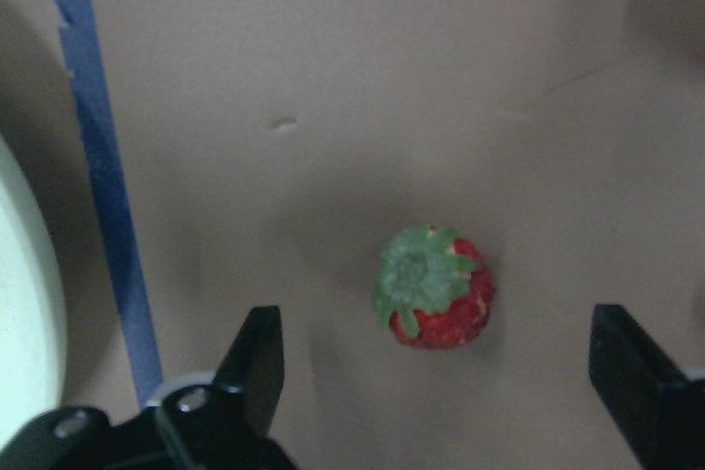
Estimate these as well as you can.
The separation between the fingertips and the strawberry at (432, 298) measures 2.1 centimeters.
